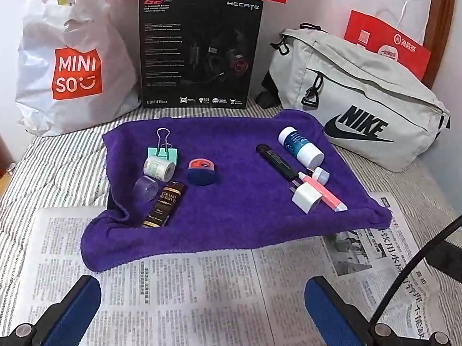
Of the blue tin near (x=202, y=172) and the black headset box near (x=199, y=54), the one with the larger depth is the black headset box.
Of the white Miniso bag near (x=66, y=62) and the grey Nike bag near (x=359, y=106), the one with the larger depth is the grey Nike bag.
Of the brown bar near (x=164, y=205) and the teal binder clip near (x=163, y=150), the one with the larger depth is the teal binder clip.
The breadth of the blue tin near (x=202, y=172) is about 3.6cm.
